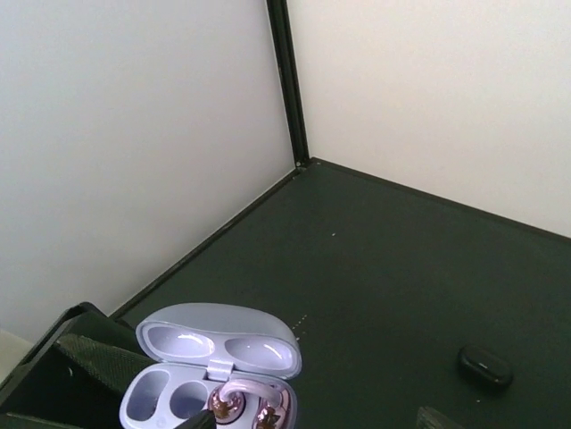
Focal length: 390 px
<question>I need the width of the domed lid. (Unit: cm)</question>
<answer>2.3 cm.</answer>
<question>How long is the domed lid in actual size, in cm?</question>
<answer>5.9 cm.</answer>
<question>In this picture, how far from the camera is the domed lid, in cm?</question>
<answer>13.7 cm.</answer>
